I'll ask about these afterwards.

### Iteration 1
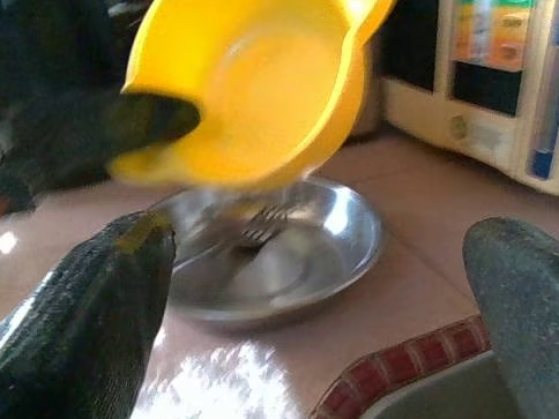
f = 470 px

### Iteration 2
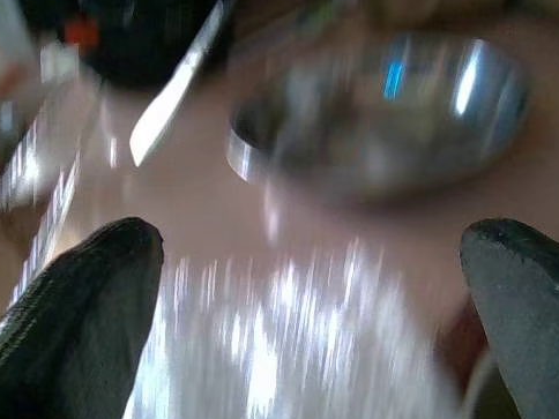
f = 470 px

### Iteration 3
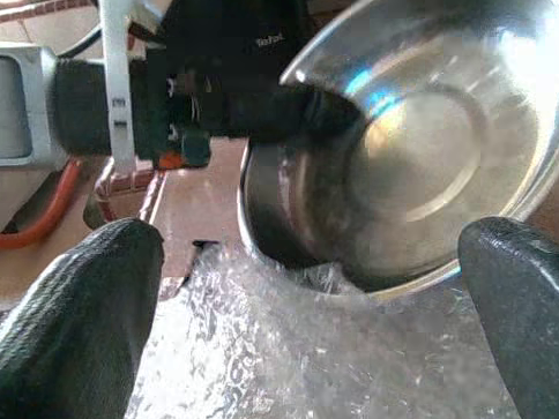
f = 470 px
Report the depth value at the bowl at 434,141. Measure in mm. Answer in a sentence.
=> The z-distance from the camera to the bowl at 434,141 is 214 millimetres.
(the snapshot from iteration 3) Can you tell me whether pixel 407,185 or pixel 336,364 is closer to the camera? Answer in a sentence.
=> Looking at pixel 407,185 and pixel 336,364, the camera sits closer to pixel 336,364.
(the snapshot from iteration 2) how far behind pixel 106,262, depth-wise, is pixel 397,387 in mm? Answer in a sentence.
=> Depth-wise, pixel 397,387 exceeds pixel 106,262 by 43 millimetres.
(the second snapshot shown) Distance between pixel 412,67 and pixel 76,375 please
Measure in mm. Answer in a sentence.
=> Going straight from pixel 412,67 to pixel 76,375 covers 302 millimetres.
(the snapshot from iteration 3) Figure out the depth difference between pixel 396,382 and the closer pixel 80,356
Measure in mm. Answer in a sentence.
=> The front-to-back separation from pixel 80,356 back to pixel 396,382 is 64 millimetres.
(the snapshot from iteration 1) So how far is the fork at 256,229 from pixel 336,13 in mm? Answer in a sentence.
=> The real-world distance between the fork at 256,229 and pixel 336,13 is approximately 186 millimetres.
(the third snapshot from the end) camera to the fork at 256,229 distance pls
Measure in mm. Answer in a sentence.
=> The distance from the camera to the fork at 256,229 comes out to 352 millimetres.
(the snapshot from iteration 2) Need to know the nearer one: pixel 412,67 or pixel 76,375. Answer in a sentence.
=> Comparing pixel 412,67 with pixel 76,375, the nearer to the camera is pixel 76,375.
